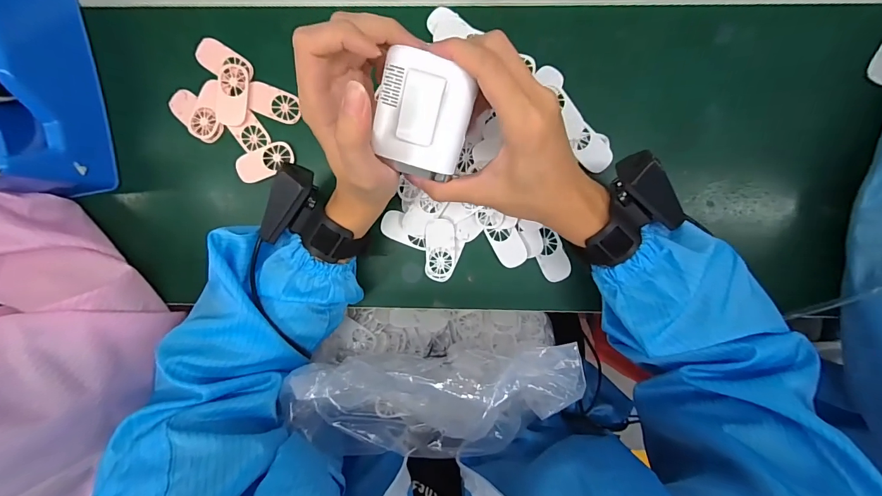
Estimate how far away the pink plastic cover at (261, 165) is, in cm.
38.3
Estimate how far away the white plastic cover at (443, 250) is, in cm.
38.7
